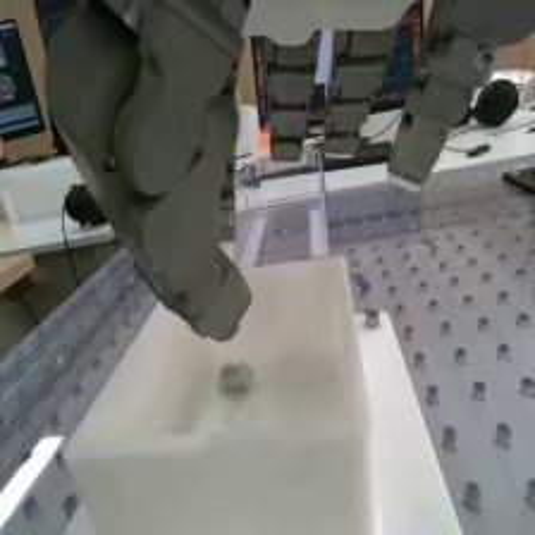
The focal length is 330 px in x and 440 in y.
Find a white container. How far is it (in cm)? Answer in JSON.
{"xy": [240, 478], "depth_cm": 10.8}
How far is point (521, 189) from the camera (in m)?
0.387
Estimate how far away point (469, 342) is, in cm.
20.6
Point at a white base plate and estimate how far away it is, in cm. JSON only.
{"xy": [402, 419], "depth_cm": 16.3}
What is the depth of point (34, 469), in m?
0.190
